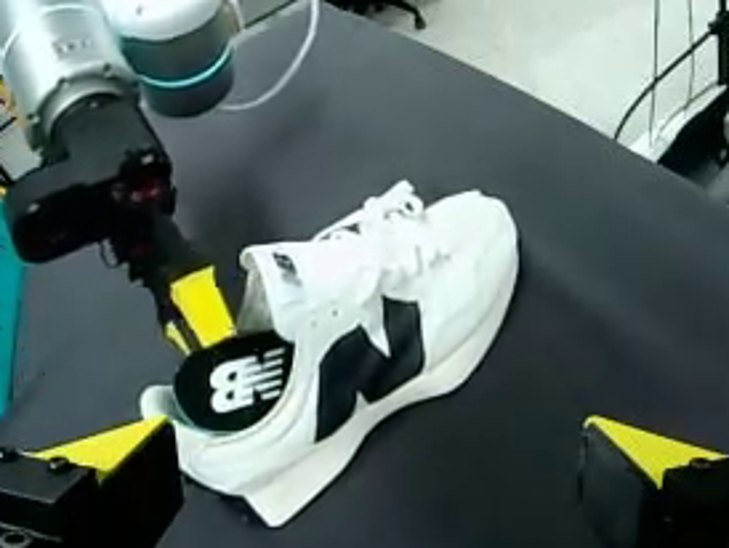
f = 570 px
How far into the scene is the spot at (642, 3), counting from the camera (cm)? Tell me briefly. Answer: Somewhere near 199.0 centimeters.
Is the distance from the camera to the spot at (70, 336) greater than the distance to the spot at (78, 174)? (Y/N) Answer: Y.
Seen from the camera, which is farther off, the spot at (333, 54) or the spot at (17, 33)? Answer in a sentence. Answer: That's the spot at (333, 54).
What is the Euclidean distance between the spot at (368, 469) and the spot at (642, 3) (cm)? Tell me briefly. Answer: 238.2 centimeters
